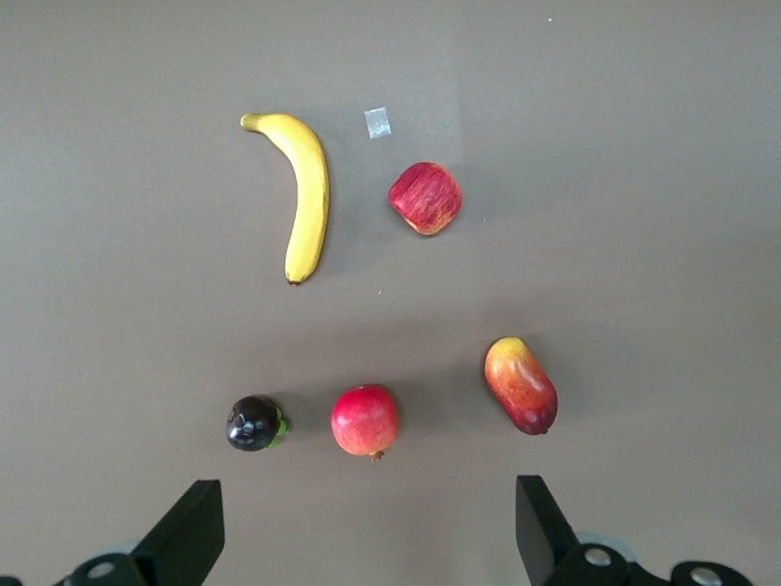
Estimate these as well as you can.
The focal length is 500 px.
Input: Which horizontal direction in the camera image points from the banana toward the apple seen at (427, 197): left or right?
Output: Right
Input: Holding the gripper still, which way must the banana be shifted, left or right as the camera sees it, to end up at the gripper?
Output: Right
